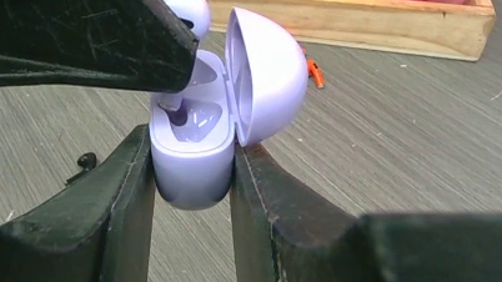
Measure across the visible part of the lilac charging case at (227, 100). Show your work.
Physical size ≈ 4.8 cm
Endpoints: (156, 182), (288, 33)
Size in the image = √((288 − 156)² + (182 − 33)²) = 199 px
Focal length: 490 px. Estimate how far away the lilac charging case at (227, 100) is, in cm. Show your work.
Depth = focal length × physical size ÷ size in the image = 490 × 4.8 ÷ 199 = 11.8 cm
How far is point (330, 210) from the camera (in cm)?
8.4
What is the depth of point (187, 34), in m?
0.11
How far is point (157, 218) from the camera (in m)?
0.34
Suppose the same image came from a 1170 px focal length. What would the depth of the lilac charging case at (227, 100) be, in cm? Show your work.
Depth = focal length × physical size ÷ size in the image = 1170 × 4.8 ÷ 199 = 28.2 cm
